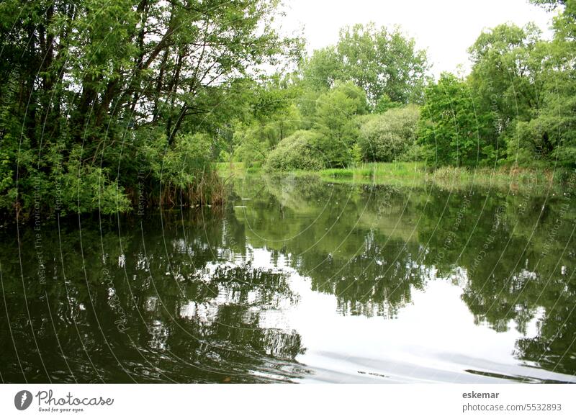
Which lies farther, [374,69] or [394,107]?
[394,107]

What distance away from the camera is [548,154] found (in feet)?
78.3

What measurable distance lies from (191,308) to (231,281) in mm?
1478

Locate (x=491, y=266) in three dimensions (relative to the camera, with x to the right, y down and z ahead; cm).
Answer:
(355, 99, 836)

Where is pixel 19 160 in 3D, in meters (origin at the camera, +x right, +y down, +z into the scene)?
(-6.45, -1.17, 11.51)

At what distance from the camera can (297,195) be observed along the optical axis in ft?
79.1

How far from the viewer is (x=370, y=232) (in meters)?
12.2

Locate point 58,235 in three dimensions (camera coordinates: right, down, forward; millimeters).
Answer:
(-5434, 623, 11344)

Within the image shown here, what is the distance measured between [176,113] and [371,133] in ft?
35.8

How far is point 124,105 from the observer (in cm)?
1616

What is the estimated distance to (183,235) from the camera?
1205cm

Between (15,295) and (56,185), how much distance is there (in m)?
6.44

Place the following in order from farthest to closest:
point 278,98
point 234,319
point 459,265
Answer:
point 278,98
point 459,265
point 234,319

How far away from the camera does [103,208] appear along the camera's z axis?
41.3ft

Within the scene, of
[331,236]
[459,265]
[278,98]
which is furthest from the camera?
[278,98]

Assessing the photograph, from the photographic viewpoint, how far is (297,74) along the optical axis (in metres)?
20.7

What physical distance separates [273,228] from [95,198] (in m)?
4.66

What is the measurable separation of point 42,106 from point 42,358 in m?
10.4

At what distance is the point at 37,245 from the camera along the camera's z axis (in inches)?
400

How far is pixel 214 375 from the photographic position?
4188mm

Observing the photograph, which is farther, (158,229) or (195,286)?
(158,229)

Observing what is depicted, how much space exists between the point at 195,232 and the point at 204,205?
6.41m

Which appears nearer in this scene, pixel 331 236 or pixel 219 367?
pixel 219 367
